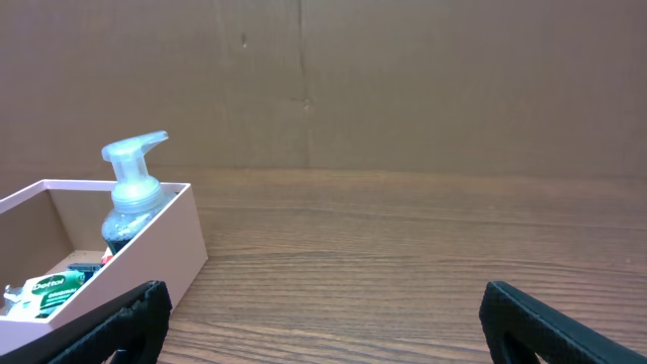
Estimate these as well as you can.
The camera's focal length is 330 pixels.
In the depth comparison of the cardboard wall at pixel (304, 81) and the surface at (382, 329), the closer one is the surface at (382, 329).
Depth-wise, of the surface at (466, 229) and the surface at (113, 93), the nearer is the surface at (466, 229).
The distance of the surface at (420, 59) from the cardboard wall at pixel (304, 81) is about 20 centimetres.
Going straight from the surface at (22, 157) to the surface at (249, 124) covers 53 centimetres.
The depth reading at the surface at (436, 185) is 57 centimetres.
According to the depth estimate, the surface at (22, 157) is 72 centimetres from the camera.
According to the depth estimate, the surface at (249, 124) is 62 centimetres from the camera.
